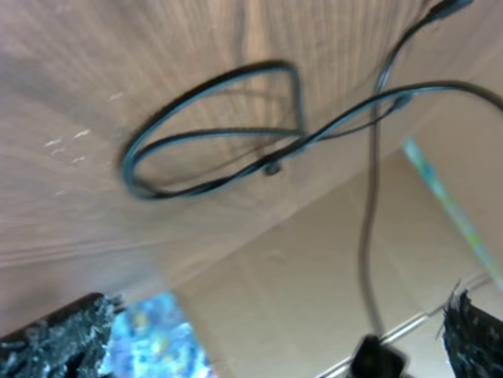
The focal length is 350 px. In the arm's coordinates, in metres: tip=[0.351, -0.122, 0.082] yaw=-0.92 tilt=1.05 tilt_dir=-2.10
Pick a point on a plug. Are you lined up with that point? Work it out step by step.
Plug: at (439, 15)
Spot straight below the gripper: (117, 51)
Error right in the picture ~ 0.191 m
Error up in the picture ~ -0.110 m (measured parallel to the ground, though from here the point appears above the landing spot)
Picture right, in the arm's axes = (cos(yaw), sin(yaw)) = (cos(-0.92), sin(-0.92)) = (0.606, -0.796)
Picture up, in the arm's axes = (-sin(yaw), cos(yaw)) = (0.796, 0.606)
Move = error right * picture right + error up * picture up = 0.191 * (0.606, -0.796) + (-0.110) * (0.796, 0.606) = (0.028, -0.219) m
Target = tip + move = (0.351, -0.122) + (0.028, -0.219) = (0.379, -0.341) m
Length of the move = sqrt(0.028**2 + (-0.219)**2) = 0.221 m
Lined up (within 0.02 m)? 0.221 >= 0.02, so no
